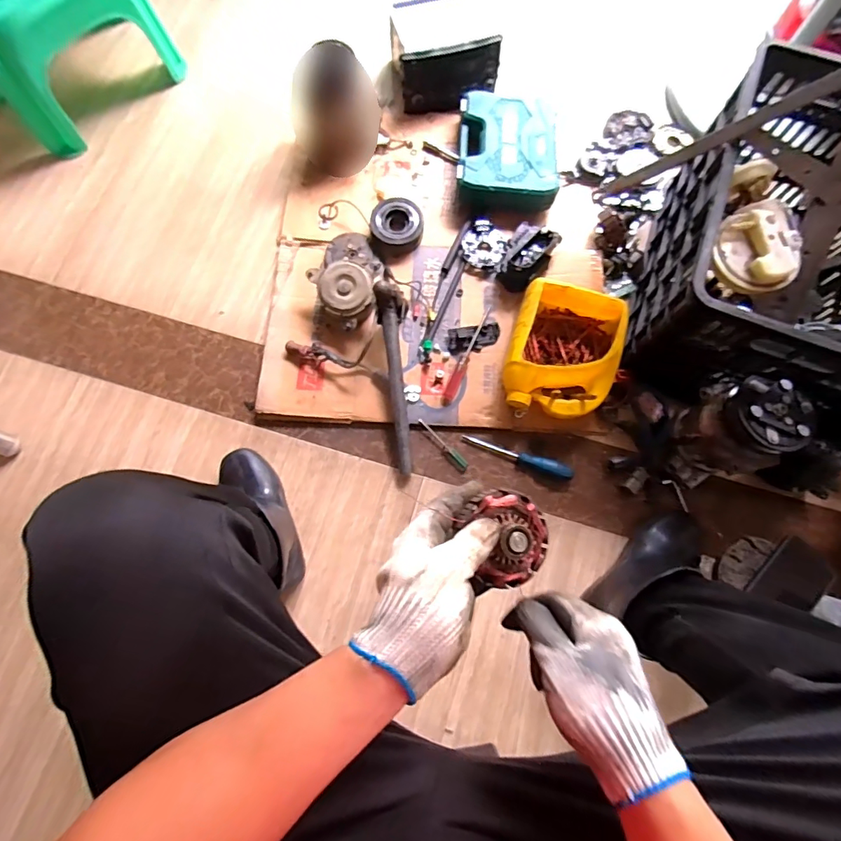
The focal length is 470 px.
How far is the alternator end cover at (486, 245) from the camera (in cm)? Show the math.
Edge pixels: (494, 225), (471, 268)
Physical span across the view ≈ 9.7 cm
Span in the image = sqrt((494 - 471)^2 + (268 - 225)^2) = 49 px
Distance from the camera = focal length * physical span / span in the image = 470 * 9.7 / 49 = 93.0 cm
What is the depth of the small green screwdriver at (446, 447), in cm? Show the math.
Edge pixels: (418, 422), (467, 470)
Physical span across the view ≈ 12.3 cm
Span in the image = sqrt((467 - 418)^2 + (470 - 422)^2) = 69 px
Distance from the camera = focal length * physical span / span in the image = 470 * 12.3 / 69 = 83.8 cm
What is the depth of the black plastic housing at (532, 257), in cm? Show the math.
Edge pixels: (557, 232), (504, 288)
Physical span across the view ≈ 14.6 cm
Span in the image = sqrt((557 - 504)^2 + (288 - 232)^2) = 77 px
Distance from the camera = focal length * physical span / span in the image = 470 * 14.6 / 77 = 89.1 cm
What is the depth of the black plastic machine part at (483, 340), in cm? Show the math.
Edge pixels: (444, 343), (500, 332)
Physical span across the view ≈ 10.5 cm
Span in the image = sqrt((500 - 444)^2 + (343 - 332)^2) = 57 px
Distance from the camera = focal length * physical span / span in the image = 470 * 10.5 / 57 = 86.6 cm
